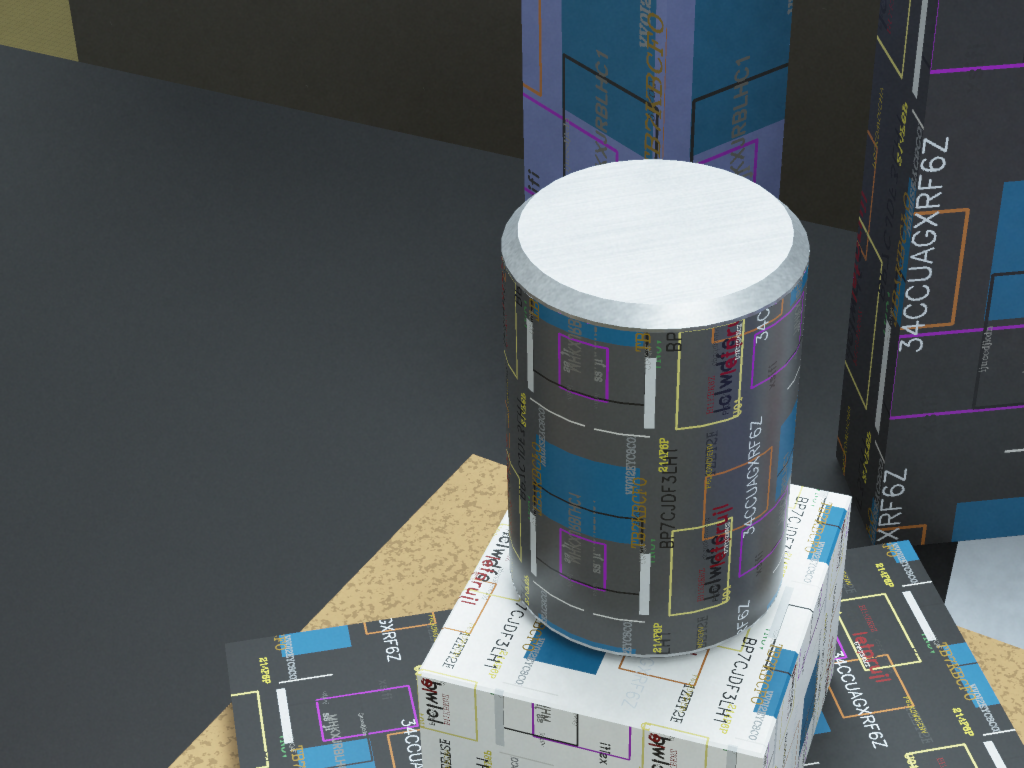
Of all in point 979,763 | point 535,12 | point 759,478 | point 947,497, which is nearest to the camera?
point 759,478

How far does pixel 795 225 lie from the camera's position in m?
0.476

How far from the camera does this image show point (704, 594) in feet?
1.632

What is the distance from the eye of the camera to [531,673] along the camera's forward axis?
1.671 feet

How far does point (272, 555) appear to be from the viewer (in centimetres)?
77.1

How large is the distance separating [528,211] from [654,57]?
12.66 inches

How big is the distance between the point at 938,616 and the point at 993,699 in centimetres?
3.8

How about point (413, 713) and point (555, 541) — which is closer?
point (555, 541)

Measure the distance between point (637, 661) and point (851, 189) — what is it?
0.784 metres

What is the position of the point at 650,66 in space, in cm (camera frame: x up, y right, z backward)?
(12.7, 5.5, -79.1)

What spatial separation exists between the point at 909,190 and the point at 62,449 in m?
0.369

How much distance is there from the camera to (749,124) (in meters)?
0.831

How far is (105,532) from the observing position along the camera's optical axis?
78.4 cm

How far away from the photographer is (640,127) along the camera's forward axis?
812 mm

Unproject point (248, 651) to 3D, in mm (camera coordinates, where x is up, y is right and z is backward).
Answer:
(-84, -82, -620)

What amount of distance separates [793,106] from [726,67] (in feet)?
1.445

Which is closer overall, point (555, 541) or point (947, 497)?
point (555, 541)

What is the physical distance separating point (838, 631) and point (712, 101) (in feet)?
0.886

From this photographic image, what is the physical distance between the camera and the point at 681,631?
0.503 meters

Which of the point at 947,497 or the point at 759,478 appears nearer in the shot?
the point at 759,478

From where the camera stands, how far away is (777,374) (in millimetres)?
471

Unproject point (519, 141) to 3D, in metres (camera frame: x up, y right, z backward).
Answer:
(0.164, 0.005, -1.342)

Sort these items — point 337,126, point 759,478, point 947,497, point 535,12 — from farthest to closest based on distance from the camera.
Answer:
point 337,126, point 535,12, point 947,497, point 759,478
